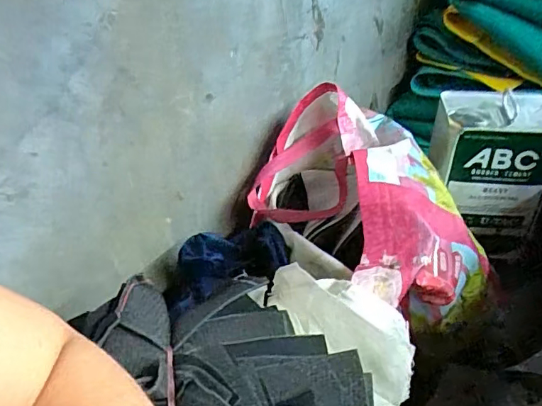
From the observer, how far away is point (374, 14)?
32.51 inches

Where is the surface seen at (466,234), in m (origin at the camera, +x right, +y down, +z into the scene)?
(0.215, 0.035, 0.565)

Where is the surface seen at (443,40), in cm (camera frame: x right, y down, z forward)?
(31.4, -29.7, 93.7)

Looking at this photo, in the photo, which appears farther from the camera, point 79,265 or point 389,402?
point 79,265

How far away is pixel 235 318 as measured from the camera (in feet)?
1.45

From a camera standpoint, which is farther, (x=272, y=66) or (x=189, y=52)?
(x=272, y=66)

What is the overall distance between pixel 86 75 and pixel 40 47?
4.6 cm

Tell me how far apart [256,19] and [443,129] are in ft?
0.91

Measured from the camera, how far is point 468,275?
548mm

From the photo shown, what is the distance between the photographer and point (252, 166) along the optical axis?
726 millimetres

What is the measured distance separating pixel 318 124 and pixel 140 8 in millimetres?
316

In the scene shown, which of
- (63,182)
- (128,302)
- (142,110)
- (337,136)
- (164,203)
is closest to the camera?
(128,302)

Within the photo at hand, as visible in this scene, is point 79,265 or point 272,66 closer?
point 79,265

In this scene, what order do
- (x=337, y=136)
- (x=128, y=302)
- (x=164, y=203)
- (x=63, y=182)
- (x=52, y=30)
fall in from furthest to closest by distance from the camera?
(x=337, y=136), (x=164, y=203), (x=63, y=182), (x=52, y=30), (x=128, y=302)

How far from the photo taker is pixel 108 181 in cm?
55.3

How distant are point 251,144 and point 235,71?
4.22 inches

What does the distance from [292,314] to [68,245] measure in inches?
9.91

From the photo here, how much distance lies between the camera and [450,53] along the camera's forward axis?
95.1cm

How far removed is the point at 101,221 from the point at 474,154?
469 millimetres

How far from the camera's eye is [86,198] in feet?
1.76

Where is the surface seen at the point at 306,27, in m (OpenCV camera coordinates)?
(0.050, -0.245, 0.718)

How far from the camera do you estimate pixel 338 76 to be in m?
0.83

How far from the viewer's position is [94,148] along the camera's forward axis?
1.709 feet
